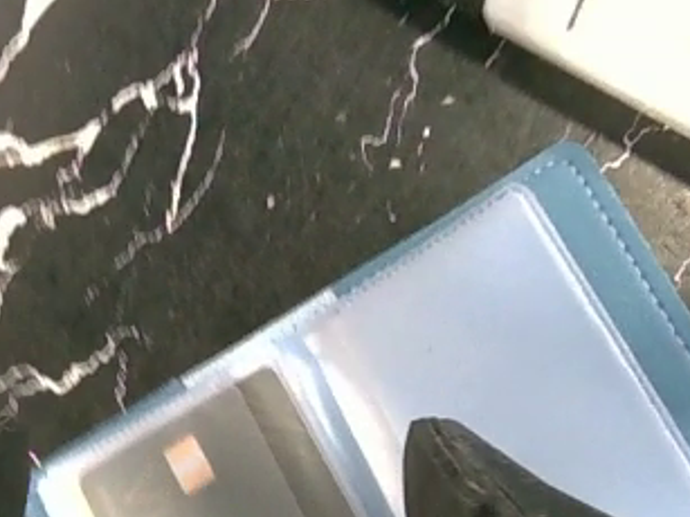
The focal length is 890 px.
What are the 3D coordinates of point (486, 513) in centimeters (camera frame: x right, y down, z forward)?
(1.6, 2.9, 10.1)

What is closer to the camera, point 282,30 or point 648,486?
point 648,486

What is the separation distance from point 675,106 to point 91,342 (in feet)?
0.46

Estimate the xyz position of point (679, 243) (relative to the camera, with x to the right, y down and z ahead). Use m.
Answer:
(0.064, -0.002, 0.176)

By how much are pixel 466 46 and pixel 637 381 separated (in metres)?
0.08

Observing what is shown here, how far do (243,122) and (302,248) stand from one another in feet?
0.11

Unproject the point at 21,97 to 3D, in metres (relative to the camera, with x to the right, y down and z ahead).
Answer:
(-0.083, -0.041, 0.224)

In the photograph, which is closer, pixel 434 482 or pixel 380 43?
pixel 434 482

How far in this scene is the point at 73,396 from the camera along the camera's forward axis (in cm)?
21.5

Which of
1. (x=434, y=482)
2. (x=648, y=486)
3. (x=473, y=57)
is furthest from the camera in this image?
(x=473, y=57)

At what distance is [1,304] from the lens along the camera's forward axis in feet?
0.73

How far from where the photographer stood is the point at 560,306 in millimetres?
179

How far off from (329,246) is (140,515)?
0.07 meters

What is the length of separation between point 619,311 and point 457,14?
69 millimetres

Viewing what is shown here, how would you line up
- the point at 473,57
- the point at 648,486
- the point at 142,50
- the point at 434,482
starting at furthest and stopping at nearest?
the point at 142,50, the point at 473,57, the point at 648,486, the point at 434,482

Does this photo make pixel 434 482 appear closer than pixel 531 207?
Yes

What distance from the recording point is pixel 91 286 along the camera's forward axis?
0.705 ft

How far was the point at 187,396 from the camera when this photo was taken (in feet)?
0.64

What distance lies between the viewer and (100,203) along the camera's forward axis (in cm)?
21.5

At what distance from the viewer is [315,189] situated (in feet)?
0.65

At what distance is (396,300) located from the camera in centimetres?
18.5

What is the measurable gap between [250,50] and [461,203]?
0.198 ft

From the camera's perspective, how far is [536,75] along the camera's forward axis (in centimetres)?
18.5
